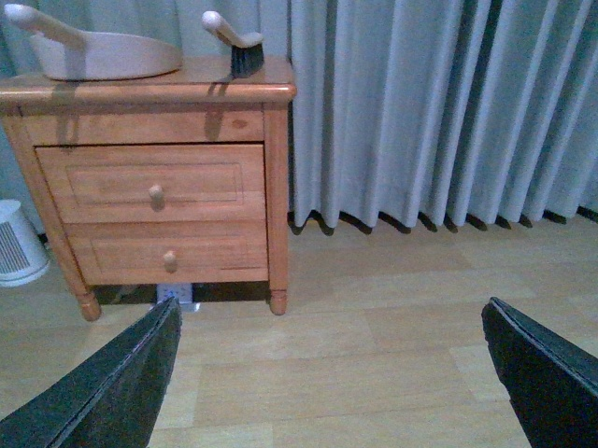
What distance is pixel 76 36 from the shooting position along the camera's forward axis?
1.735 ft

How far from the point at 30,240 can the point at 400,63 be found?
1.03 meters

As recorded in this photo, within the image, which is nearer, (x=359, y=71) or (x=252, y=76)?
(x=252, y=76)

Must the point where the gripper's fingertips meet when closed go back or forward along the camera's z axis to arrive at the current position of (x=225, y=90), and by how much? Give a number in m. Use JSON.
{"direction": "forward", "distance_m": 0.470}

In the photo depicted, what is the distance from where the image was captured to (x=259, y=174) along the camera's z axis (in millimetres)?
656

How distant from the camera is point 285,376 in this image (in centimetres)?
72.3

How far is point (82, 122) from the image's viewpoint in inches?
23.27

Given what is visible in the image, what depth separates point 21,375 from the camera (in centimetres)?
72.5

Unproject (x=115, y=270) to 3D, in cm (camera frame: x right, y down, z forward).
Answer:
(-36.9, 8.4, 74.3)

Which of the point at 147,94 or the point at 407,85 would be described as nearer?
the point at 147,94

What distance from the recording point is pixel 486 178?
1.07 m

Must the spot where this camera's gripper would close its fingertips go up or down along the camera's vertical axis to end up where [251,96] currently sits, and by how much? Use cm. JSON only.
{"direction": "up", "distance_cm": 22.6}

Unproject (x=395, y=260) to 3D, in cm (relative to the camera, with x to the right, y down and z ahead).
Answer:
(27.6, 9.4, 106.7)

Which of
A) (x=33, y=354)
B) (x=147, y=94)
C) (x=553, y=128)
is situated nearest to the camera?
(x=147, y=94)

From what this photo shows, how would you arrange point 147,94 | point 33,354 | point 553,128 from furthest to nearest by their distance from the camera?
point 553,128
point 33,354
point 147,94

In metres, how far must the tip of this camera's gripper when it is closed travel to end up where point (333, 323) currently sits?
0.78

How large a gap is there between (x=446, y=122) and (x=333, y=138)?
0.31 meters

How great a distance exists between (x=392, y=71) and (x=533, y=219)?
69.1cm

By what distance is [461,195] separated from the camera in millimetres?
1072

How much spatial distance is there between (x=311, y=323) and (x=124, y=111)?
573mm

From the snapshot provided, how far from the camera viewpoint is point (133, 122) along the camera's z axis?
23.44 inches

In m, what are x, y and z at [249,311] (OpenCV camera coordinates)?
(-0.118, 0.195, 0.874)

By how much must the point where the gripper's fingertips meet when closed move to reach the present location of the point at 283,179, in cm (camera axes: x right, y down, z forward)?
(-3.6, -10.8, 55.8)

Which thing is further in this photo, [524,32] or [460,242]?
[460,242]

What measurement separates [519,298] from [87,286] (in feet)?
3.32

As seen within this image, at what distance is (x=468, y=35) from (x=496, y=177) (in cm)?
39.5

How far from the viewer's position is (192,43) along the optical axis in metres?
0.87
